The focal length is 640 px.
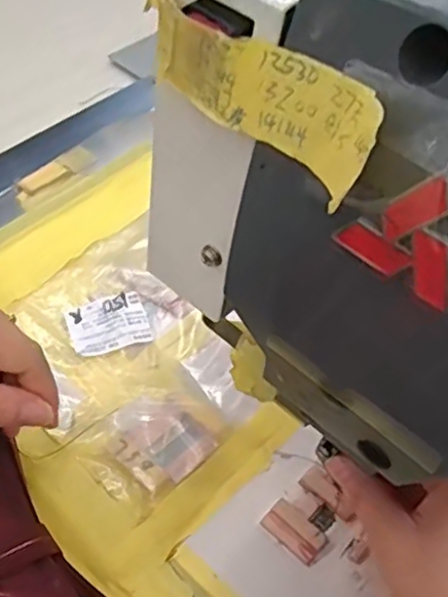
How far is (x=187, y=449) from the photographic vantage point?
344 millimetres

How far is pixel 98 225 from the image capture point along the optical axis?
0.451 metres

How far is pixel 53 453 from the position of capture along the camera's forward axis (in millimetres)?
328

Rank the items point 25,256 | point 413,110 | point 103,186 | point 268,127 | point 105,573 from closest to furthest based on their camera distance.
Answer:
point 413,110 < point 268,127 < point 105,573 < point 25,256 < point 103,186

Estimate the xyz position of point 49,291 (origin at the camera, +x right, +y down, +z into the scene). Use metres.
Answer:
(-0.114, -0.004, 0.412)

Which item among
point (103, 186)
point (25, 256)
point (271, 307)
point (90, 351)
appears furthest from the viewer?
point (103, 186)

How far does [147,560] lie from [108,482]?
4.5cm

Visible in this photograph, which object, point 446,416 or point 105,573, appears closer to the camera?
point 446,416

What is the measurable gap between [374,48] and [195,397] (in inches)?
9.51

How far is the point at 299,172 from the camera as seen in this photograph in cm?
18.7

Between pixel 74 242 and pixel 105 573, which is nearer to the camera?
pixel 105 573

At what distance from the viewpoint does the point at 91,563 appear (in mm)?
301

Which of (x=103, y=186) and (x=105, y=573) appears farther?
(x=103, y=186)

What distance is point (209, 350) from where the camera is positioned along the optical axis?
0.394m

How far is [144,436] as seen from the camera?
34.2 cm

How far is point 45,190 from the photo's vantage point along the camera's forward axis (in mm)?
473

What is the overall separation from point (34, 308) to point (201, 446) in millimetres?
145

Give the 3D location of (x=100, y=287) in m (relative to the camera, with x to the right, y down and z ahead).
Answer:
(-0.081, -0.007, 0.414)

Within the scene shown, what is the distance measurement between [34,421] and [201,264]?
10.1 cm

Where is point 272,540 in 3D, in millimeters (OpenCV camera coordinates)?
(25, 125, 322)

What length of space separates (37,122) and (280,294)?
425 mm

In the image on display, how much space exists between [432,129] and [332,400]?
10.2cm

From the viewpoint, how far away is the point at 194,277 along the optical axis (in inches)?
10.01
